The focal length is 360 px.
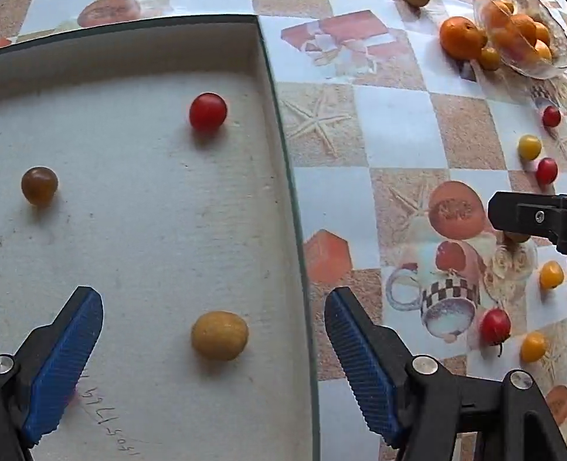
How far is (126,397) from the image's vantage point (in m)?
0.17

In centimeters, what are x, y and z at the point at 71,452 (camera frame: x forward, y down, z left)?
(15.5, 13.4, 11.3)

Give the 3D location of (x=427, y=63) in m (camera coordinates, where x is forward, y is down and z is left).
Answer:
(0.261, -0.132, -0.125)

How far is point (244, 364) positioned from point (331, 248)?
82mm

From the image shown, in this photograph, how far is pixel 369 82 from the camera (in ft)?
0.80

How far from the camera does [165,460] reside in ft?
0.54

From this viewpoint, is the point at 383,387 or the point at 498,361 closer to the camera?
the point at 383,387

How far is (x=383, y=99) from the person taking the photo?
9.57 inches

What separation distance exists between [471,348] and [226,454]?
0.553 feet

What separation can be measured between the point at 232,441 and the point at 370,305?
4.37 inches

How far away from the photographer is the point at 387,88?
0.25 metres

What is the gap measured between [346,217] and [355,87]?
0.10 metres

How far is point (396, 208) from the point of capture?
22.6 cm

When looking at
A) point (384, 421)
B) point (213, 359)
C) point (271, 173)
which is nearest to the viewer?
point (384, 421)

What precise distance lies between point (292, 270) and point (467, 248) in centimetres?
13.0

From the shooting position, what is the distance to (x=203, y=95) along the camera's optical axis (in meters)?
0.20

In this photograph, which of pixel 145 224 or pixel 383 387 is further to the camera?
pixel 145 224

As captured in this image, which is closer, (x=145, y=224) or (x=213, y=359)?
(x=213, y=359)

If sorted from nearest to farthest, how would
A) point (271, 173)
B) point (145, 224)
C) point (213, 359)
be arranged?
point (213, 359), point (145, 224), point (271, 173)

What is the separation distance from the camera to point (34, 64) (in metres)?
0.19

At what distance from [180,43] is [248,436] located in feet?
0.81

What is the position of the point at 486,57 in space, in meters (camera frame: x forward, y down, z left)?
(0.262, -0.145, -0.192)

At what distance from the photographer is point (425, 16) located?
0.28 meters
